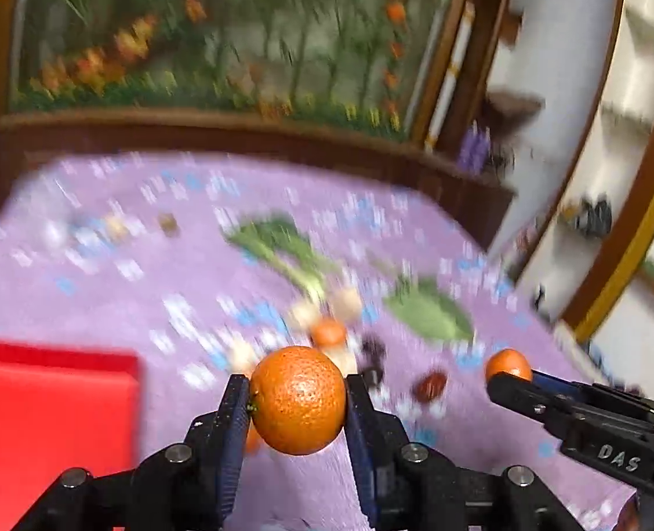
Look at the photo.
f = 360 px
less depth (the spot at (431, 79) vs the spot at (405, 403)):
spot at (405, 403)
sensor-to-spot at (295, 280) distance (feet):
1.4
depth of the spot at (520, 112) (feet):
4.9
